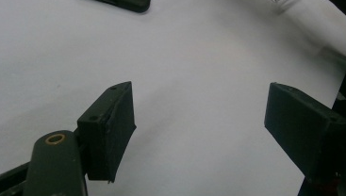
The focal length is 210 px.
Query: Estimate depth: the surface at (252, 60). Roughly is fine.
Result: Around 239 mm.
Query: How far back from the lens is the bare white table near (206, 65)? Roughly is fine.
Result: Around 208 mm.
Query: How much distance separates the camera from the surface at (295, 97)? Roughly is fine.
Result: Around 82 mm.
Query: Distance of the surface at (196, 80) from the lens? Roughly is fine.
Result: Around 194 mm.
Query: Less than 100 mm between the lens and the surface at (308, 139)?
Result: Yes.
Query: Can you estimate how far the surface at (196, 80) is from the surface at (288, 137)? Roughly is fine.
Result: Around 116 mm.
